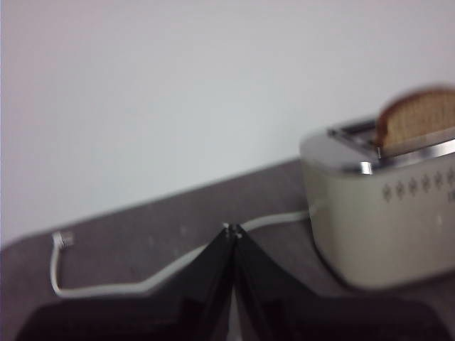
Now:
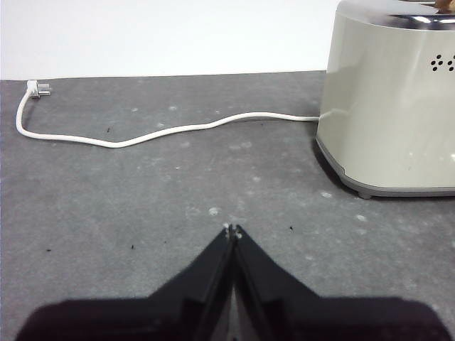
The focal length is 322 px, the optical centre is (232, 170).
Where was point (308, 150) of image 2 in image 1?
[311, 251]
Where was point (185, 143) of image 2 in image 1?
hidden
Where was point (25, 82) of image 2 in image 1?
[50, 234]
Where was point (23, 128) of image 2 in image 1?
[59, 287]
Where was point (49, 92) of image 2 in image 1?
[74, 243]
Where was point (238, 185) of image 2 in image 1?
hidden
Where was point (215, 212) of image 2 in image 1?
out of view
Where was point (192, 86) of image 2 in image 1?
[195, 200]
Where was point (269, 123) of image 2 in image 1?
[271, 227]
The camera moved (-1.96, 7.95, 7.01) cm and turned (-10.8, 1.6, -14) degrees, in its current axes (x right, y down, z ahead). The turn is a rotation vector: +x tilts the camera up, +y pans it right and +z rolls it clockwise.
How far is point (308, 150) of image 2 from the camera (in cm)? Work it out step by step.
Match in image 1: (311, 251)
Lens distortion: small
With the camera's turn undone = (311, 251) rotated by (10.8, -1.6, 14) degrees = (285, 204)
Parallax in y = 204 − 150 = 54 px
Pixels from centre = 204 − 170 = 34 px
Depth = (focal length × move down − pixels from centre × move ahead) / parallax = (322 × 7.95 − 34 × 7.01) / 54 = (2559.9 − 238.34) / 54 = 2321.56 / 54 = 43.0 cm
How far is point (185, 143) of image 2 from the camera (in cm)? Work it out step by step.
Match in image 1: hidden, so can't triangulate
Depth ≈ 44.8 cm
